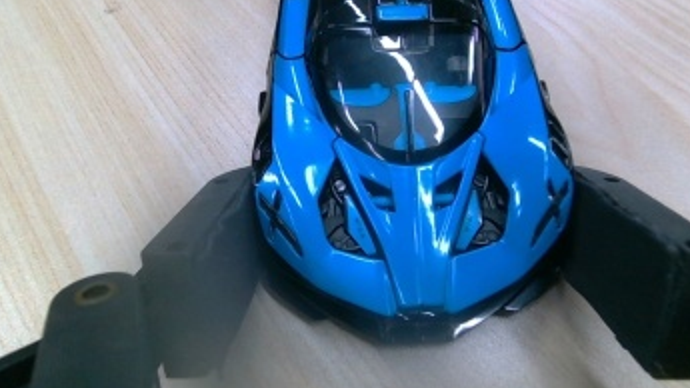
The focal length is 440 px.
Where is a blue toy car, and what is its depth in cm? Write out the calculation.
Pixel: (411, 161)
Edge pixels: (257, 135), (563, 135)
Size in pixels = 563 - 257 = 306 px
Real size: about 6.0 cm
Depth = focal length * real size / size in pixels = 440 * 6.0 / 306 = 8.6 cm
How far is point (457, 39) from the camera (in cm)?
8.7
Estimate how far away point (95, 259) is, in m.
0.106
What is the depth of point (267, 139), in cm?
8.5
